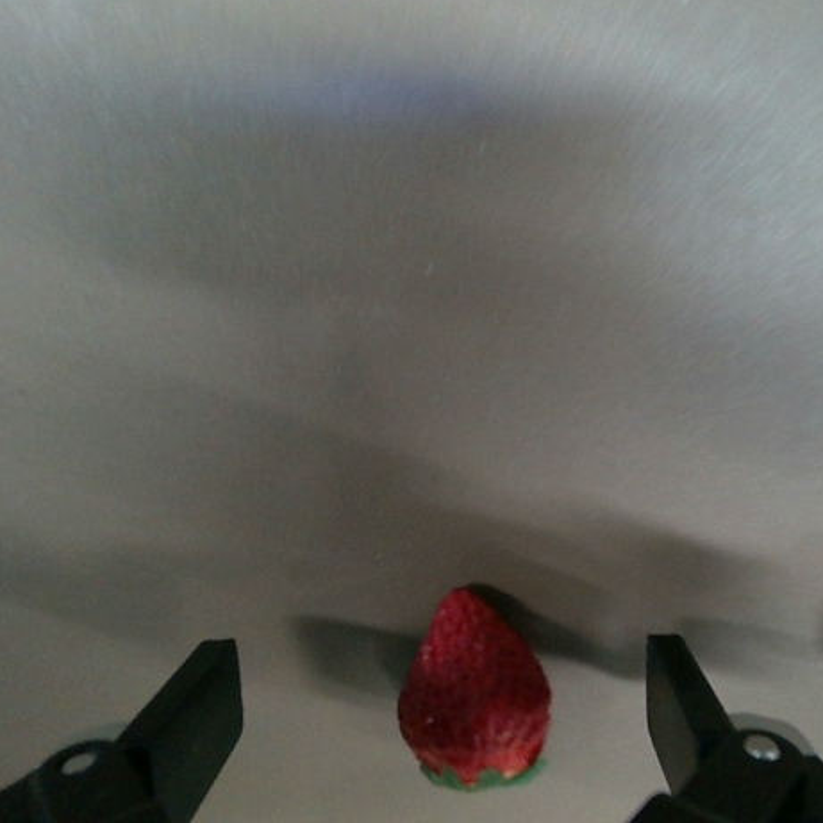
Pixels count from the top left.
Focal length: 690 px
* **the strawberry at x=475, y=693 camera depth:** 5in
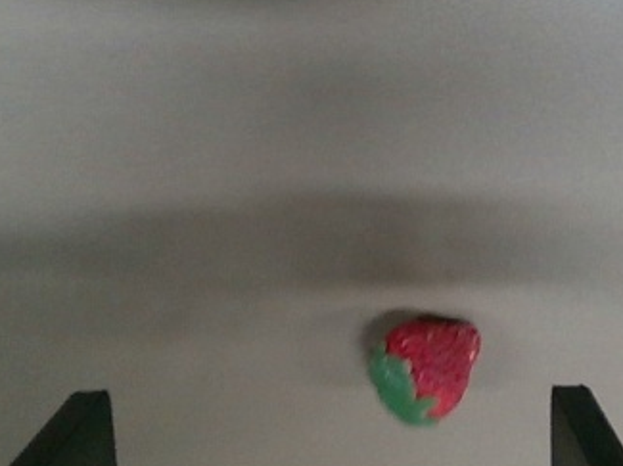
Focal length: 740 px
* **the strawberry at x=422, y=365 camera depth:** 9in
